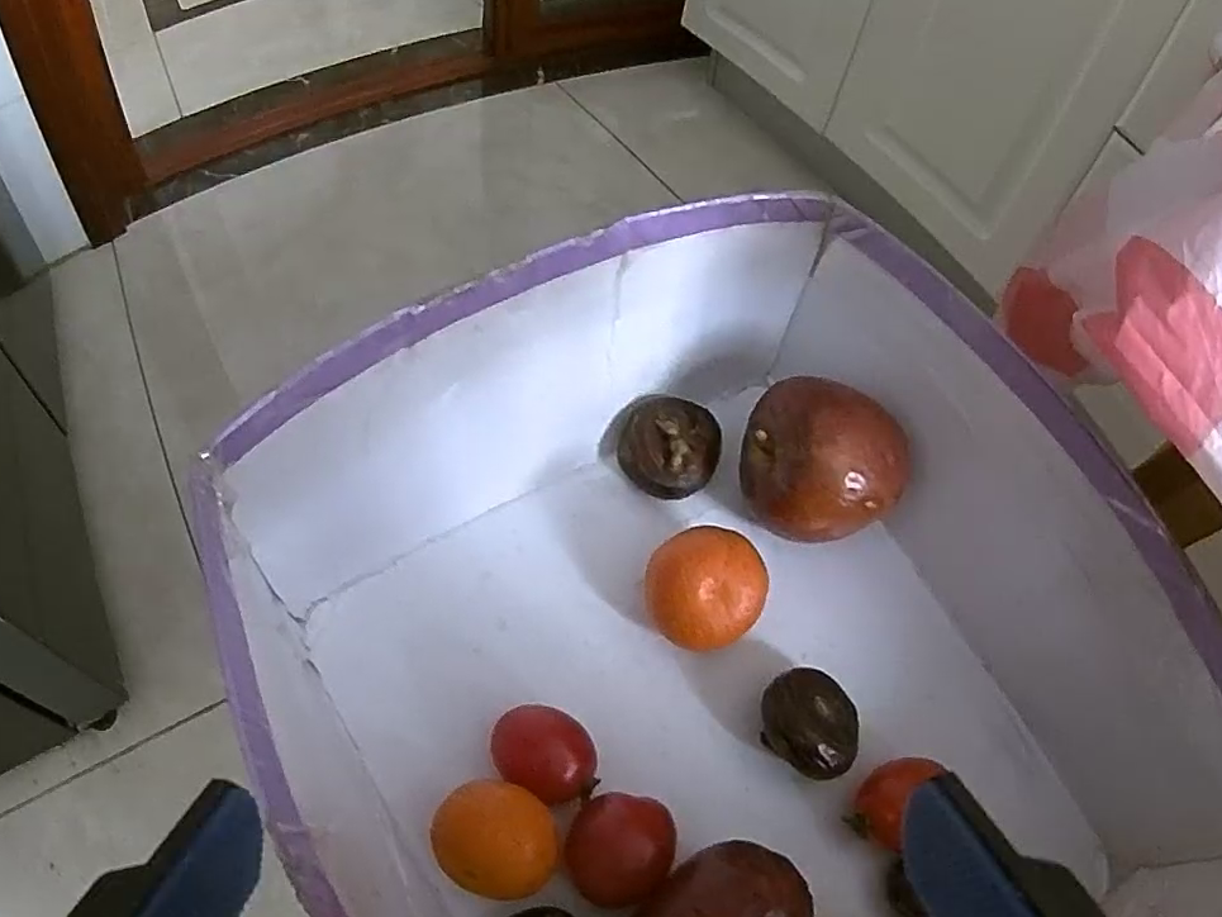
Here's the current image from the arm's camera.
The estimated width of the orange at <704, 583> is 2 inches.
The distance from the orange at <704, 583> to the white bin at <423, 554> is 5 inches.
